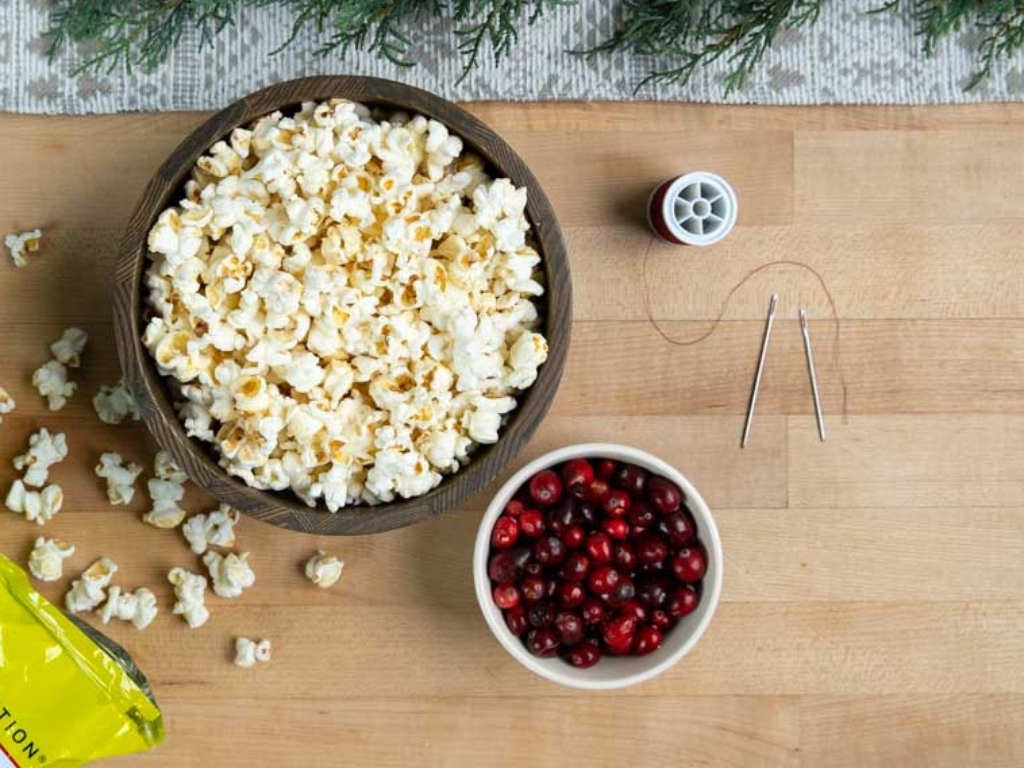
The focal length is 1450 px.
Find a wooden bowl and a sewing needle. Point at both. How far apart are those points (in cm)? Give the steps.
Wooden bowl: at (164, 388), depth: about 64.0 cm
Sewing needle: at (761, 370), depth: about 70.9 cm
Difference across the image: about 28.2 cm
Depth difference = 70.9 - 64.0 = 6.9 cm
Distance = sqrt(difference across the image^2 + depth difference^2) = sqrt(28.2^2 + 6.9^2) = 29.0 cm
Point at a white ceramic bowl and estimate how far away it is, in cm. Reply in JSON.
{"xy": [608, 664], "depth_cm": 66.7}
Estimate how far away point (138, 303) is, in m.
0.629
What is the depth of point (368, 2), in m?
0.667
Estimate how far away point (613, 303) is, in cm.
70.9
